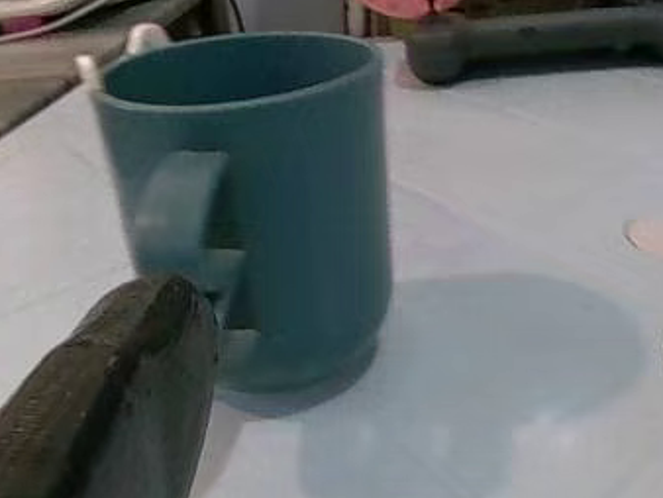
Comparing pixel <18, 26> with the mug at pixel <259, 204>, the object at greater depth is pixel <18, 26>.
